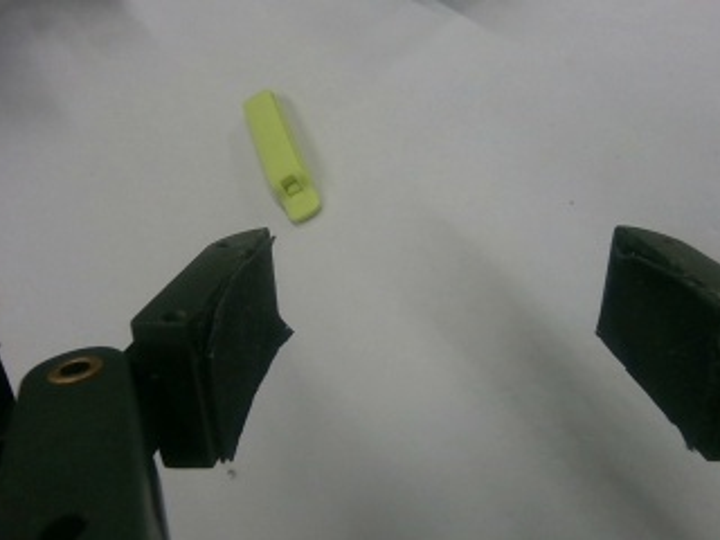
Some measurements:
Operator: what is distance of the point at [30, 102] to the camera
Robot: 276 mm
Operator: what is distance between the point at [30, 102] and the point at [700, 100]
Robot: 315 mm
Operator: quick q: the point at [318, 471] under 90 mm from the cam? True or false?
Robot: False
